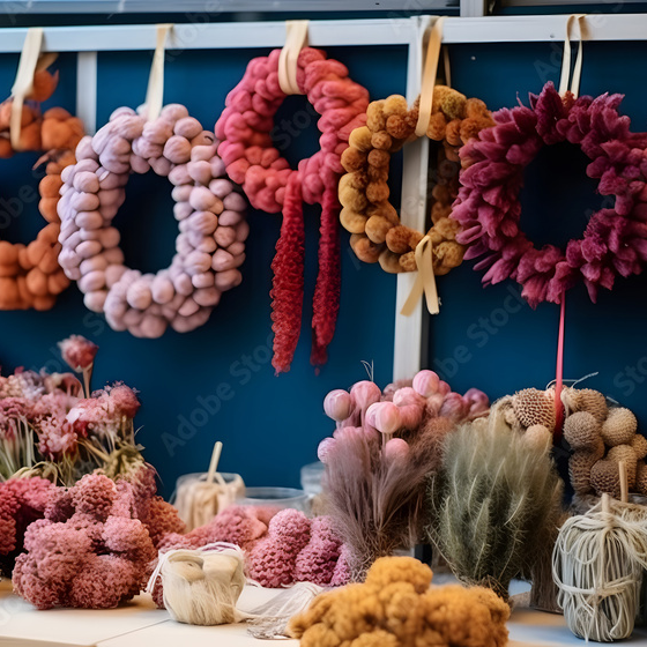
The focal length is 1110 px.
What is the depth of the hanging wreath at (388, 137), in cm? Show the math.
Endpoints: (436, 85), (436, 274)
Actual size ≈ 32.3 cm
Size in pixels = 274 - 85 = 189 px
Distance from the camera = focal length * actual size / size in pixels = 1110 * 32.3 / 189 = 189.7 cm
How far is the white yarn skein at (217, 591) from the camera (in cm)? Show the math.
Endpoints: (157, 558), (322, 591)
Actual size ≈ 24.3 cm
Size in pixels = sqrt((322 - 157)^2 + (591 - 558)^2) = 168 px
Distance from the camera = focal length * actual size / size in pixels = 1110 * 24.3 / 168 = 160.6 cm
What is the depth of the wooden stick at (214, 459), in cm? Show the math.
Endpoints: (219, 440), (209, 482)
Actual size ≈ 7.9 cm
Size in pixels = sqrt((219 - 209)^2 + (482 - 440)^2) = 43 px
Distance from the camera = focal length * actual size / size in pixels = 1110 * 7.9 / 43 = 203.9 cm
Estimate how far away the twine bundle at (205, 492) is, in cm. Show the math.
Endpoints: (181, 518), (238, 474)
Actual size ≈ 13.2 cm
Size in pixels = sqrt((238 - 181)^2 + (518 - 474)^2) = 72 px
Distance from the camera = focal length * actual size / size in pixels = 1110 * 13.2 / 72 = 203.5 cm
